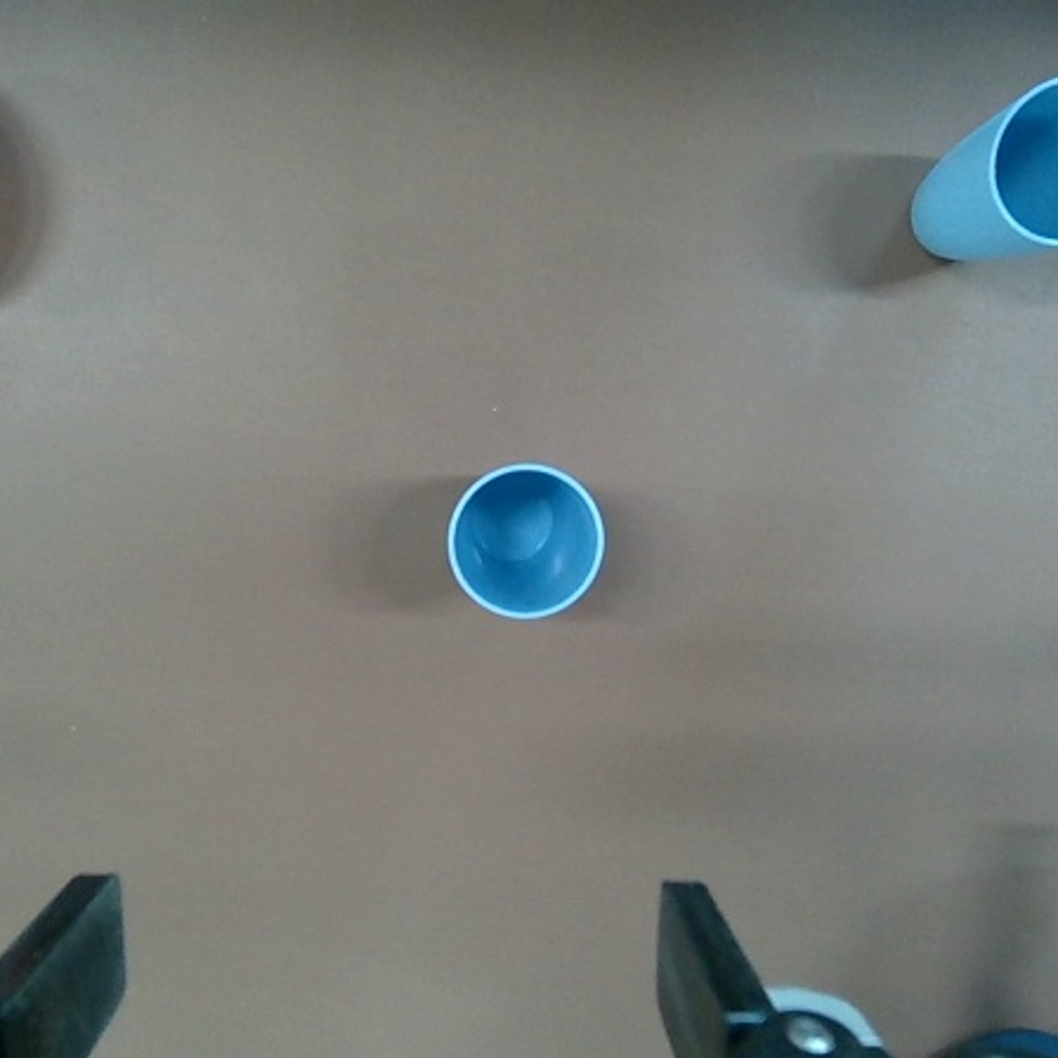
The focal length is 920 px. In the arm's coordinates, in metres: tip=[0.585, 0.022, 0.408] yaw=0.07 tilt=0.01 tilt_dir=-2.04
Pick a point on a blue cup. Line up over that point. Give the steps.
Blue cup: pixel (525, 530)
Where the gripper would land: (438, 585)
Gap right in the picture ≈ 0.054 m
Gap up in the picture ≈ 0.034 m
Picture right, in the arm's axes = (cos(yaw), sin(yaw)) = (cos(0.07), sin(0.07)) = (0.998, 0.070)
Picture up, in the arm's axes = (-sin(yaw), cos(yaw)) = (-0.070, 0.998)
Move = gap right · picture right + gap up · picture up = 0.054 · (0.998, 0.070) + 0.034 · (-0.070, 0.998) = (0.052, 0.038) m
New position = tip + move = (0.585, 0.022) + (0.052, 0.038) = (0.637, 0.060) m
Length of the move = √(0.052² + 0.038²) = 0.064 m
Lined up already (within 0.02 m)? 0.064 ≥ 0.02, so no
